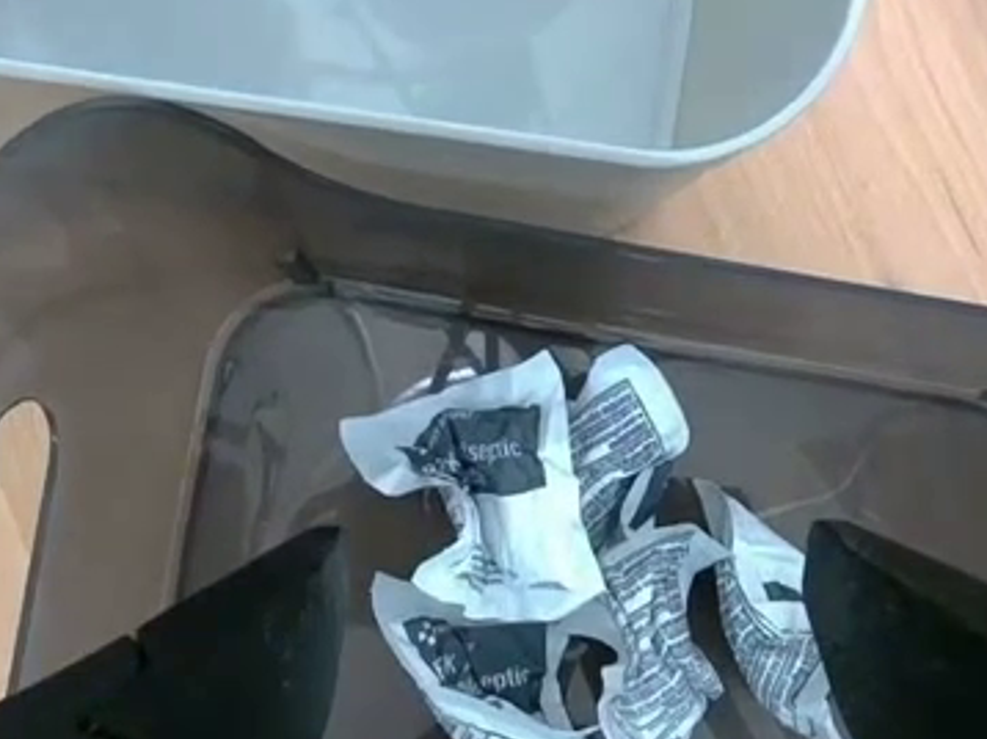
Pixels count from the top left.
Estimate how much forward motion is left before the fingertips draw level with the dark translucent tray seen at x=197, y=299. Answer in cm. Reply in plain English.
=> Roughly 8.7 cm.
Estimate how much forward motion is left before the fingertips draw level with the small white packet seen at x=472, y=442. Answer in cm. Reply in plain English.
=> Roughly 5.9 cm.
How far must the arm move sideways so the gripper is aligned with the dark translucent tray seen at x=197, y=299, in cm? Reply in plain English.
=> For the dark translucent tray seen at x=197, y=299: 7.1 cm left.
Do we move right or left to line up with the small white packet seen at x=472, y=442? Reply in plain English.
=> Left, that's it.
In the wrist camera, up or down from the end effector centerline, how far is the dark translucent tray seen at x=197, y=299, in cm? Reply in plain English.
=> Move 1.0 cm up.
